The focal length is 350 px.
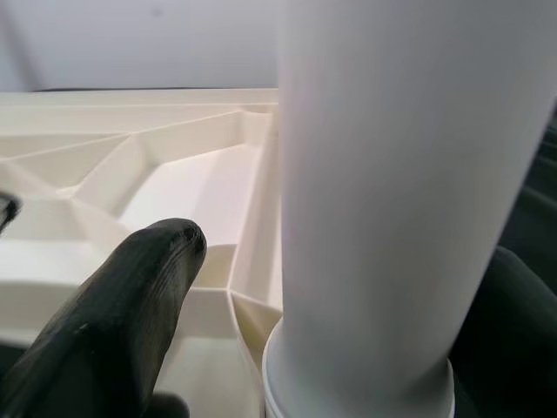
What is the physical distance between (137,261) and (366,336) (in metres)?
0.044

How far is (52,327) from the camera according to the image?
0.182 feet

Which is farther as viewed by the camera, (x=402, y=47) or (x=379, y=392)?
(x=379, y=392)

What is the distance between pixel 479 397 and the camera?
64 millimetres

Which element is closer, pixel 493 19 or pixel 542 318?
pixel 493 19

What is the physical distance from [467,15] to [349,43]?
0.042ft

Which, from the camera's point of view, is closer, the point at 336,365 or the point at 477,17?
the point at 477,17

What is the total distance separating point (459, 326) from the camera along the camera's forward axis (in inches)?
2.60

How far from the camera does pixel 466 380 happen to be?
66mm

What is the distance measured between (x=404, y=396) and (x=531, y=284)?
31 millimetres

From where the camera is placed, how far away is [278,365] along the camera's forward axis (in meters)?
0.074

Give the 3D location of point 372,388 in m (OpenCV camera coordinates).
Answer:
(0.018, 0.034, 0.066)

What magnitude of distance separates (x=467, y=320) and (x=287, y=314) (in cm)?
3.4

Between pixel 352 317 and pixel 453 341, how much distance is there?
23 mm

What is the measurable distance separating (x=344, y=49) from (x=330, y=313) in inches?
1.66

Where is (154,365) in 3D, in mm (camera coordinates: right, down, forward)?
(-22, 28, 61)

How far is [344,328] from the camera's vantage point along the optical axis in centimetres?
6.1

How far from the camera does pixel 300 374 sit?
0.230 ft

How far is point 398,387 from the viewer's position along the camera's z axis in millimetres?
66

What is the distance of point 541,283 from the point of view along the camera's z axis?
0.214 ft

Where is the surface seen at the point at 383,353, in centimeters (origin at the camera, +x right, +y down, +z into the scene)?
(1.8, 2.6, 6.1)
